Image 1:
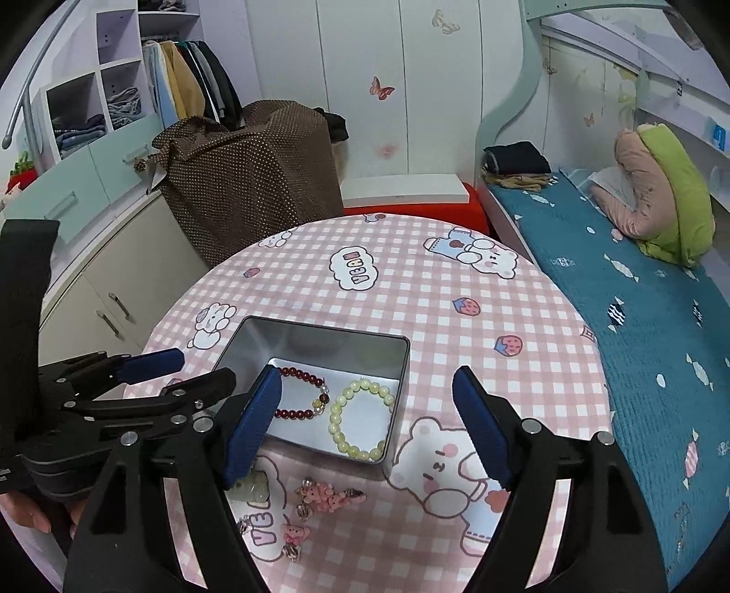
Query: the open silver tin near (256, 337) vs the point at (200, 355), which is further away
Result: The point at (200, 355).
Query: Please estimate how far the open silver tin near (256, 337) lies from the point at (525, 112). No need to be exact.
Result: 64 inches.
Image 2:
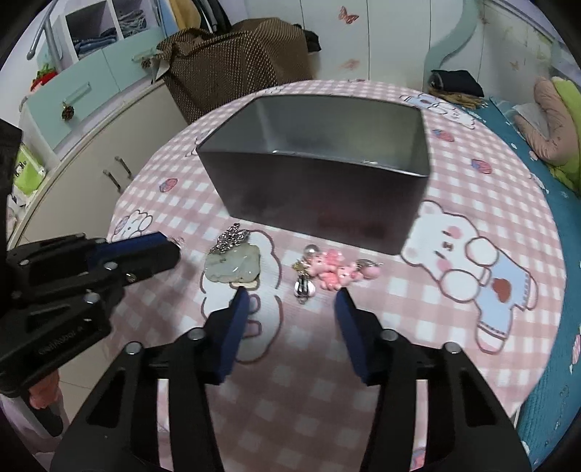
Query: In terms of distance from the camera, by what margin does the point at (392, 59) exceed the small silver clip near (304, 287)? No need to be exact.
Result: 33 inches.
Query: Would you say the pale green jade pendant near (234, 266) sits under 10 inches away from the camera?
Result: Yep.
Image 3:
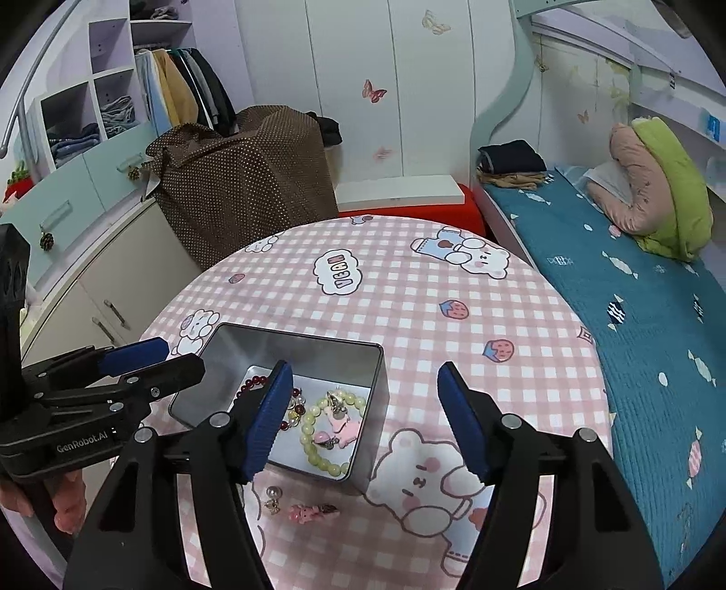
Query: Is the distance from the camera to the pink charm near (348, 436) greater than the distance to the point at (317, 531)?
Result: Yep.
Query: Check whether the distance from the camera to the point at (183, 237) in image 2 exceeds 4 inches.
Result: Yep.
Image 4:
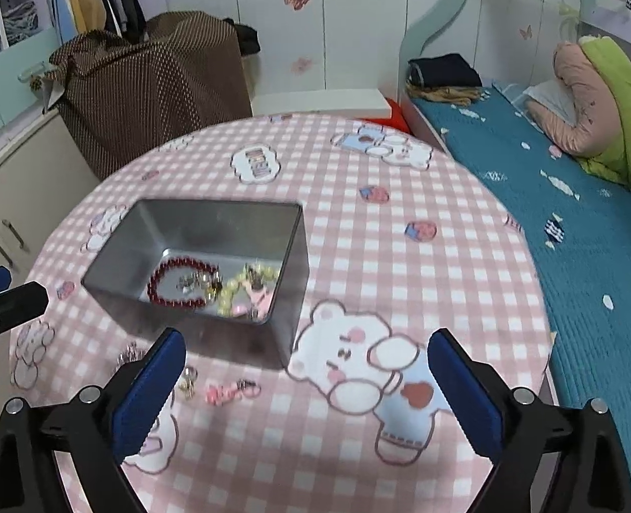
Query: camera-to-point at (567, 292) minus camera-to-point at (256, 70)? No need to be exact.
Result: -31 inches.
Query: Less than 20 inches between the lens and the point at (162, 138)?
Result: Nope.
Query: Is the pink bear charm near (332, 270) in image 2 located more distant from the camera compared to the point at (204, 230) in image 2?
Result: Nope.
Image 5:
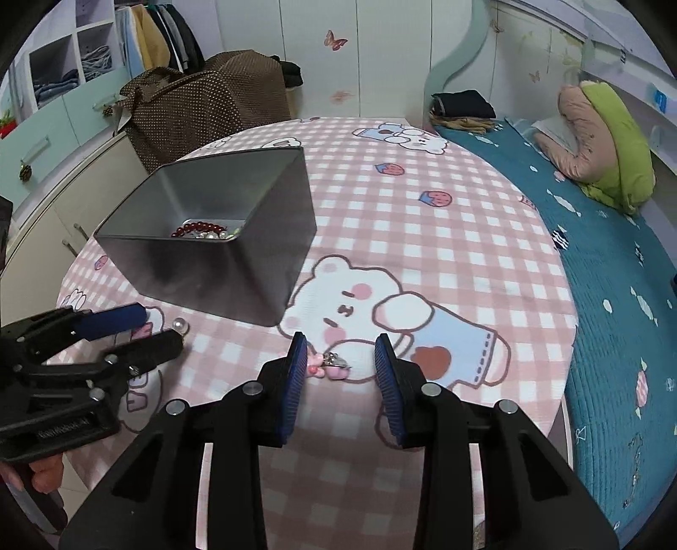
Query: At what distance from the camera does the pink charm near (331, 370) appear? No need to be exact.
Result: 5 inches.
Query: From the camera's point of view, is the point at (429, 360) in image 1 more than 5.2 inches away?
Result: Yep.
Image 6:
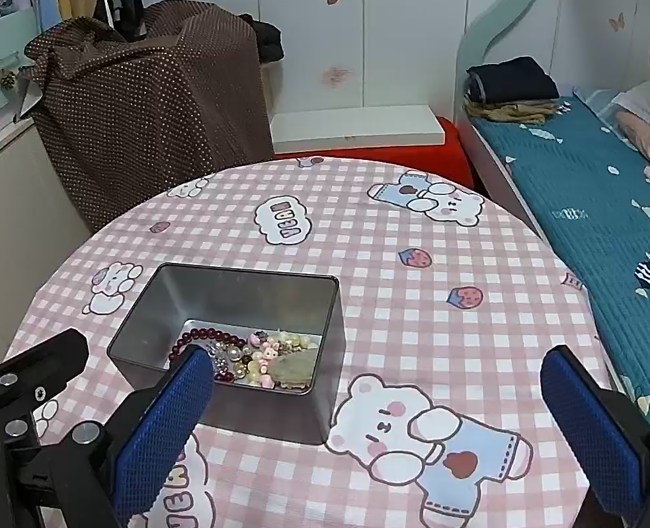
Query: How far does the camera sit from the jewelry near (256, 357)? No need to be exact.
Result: 12 inches.
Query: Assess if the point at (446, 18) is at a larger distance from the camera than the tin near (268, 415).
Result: Yep.
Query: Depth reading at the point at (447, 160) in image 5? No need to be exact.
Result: 11 inches.
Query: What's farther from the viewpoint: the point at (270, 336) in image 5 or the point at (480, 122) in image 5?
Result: The point at (480, 122) in image 5.
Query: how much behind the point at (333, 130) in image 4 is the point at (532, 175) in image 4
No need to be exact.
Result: 15 inches.
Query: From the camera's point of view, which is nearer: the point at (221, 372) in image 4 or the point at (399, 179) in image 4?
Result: The point at (221, 372) in image 4.
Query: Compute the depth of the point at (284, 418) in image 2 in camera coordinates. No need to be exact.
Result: 4 inches.
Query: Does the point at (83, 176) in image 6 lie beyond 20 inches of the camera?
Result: Yep.
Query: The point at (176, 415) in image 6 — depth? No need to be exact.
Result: 4 inches.
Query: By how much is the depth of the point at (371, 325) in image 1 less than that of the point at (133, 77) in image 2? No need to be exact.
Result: 11 inches.
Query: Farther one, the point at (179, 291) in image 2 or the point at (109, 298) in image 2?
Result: The point at (179, 291) in image 2.
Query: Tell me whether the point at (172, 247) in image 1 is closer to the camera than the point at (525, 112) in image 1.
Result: Yep.
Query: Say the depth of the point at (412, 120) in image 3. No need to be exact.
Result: 48 inches.
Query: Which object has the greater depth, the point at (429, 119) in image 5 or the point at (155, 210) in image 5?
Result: The point at (429, 119) in image 5.
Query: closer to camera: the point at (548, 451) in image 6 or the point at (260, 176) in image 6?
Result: The point at (548, 451) in image 6.
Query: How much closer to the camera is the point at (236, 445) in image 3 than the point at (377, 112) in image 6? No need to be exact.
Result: 57 inches.
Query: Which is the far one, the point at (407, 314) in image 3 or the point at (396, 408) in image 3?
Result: The point at (407, 314) in image 3.
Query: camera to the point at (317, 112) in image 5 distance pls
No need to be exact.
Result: 52 inches.
